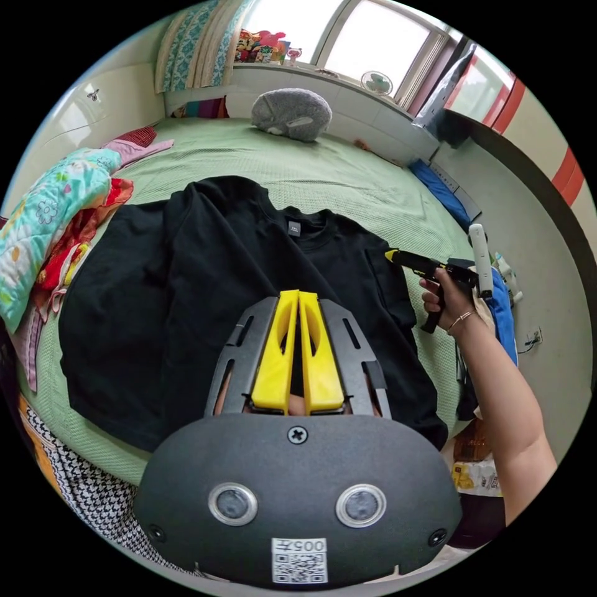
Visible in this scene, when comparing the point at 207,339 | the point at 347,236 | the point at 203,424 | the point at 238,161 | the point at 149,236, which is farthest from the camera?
the point at 238,161

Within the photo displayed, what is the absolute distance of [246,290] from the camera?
0.257 meters

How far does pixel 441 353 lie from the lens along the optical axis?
352 mm

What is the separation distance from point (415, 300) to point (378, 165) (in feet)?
3.744

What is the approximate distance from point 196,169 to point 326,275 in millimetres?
595

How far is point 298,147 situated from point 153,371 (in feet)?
3.713

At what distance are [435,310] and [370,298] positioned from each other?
0.145 m

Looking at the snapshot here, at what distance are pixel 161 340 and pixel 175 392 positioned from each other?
0.242 ft

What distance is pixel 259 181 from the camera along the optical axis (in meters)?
0.455

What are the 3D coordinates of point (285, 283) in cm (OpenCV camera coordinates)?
(-2.5, -3.4, 30.3)

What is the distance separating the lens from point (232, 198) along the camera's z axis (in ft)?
1.010

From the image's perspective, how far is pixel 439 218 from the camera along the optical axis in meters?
0.781

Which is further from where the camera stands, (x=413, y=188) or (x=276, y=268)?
(x=413, y=188)

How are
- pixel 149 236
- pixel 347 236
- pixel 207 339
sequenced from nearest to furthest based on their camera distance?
pixel 207 339
pixel 149 236
pixel 347 236

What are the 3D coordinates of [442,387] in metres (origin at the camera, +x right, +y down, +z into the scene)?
(0.355, 0.211, 0.315)

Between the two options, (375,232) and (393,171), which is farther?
(393,171)

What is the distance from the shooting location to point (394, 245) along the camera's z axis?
47.6 centimetres

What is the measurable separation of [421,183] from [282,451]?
1897mm

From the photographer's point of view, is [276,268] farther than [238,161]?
No

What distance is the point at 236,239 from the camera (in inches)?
10.91

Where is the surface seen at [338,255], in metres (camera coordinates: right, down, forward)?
(0.088, -0.108, 0.385)

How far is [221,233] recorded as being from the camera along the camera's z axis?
27.3 centimetres

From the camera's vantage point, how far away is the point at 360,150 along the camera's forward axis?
1059mm
